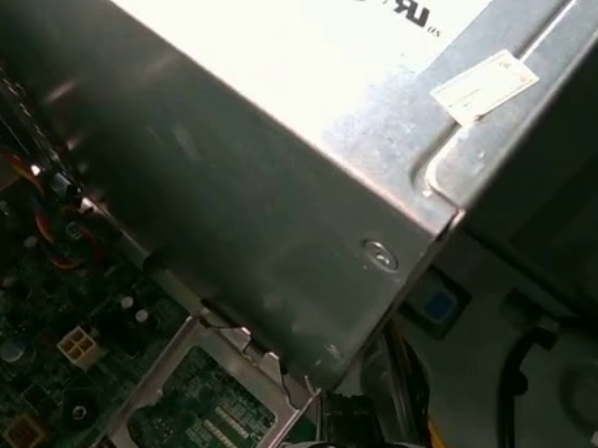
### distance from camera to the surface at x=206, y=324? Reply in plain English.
Somewhere near 0.198 m.

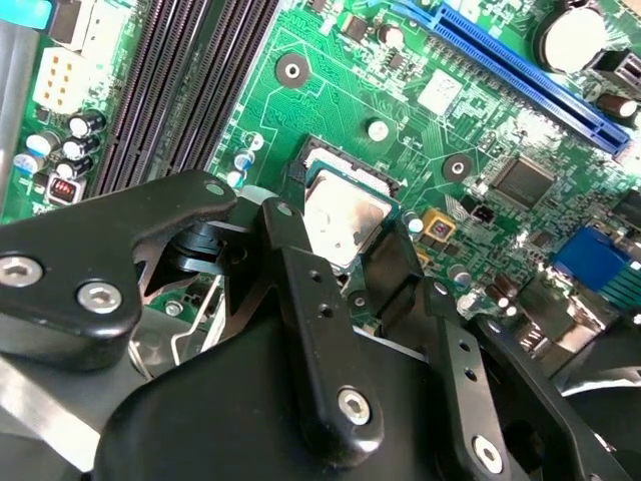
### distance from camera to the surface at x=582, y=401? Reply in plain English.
Somewhere near 0.140 m.

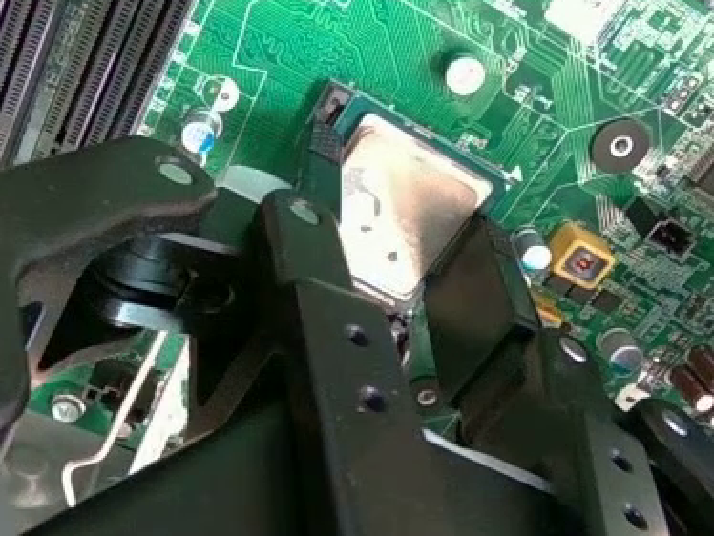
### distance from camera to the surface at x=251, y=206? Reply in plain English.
Somewhere near 0.121 m.

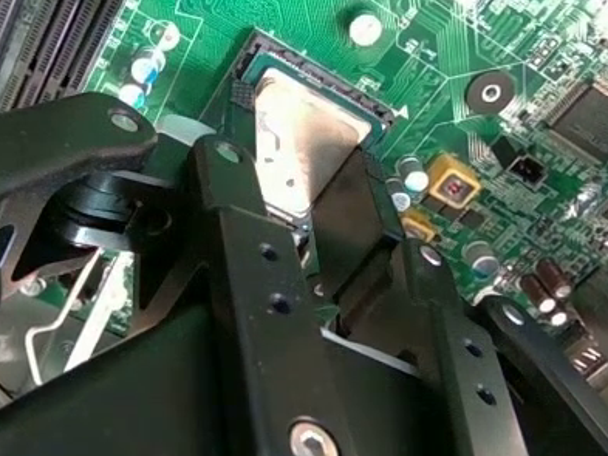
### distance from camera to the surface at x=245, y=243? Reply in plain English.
Somewhere near 0.089 m.

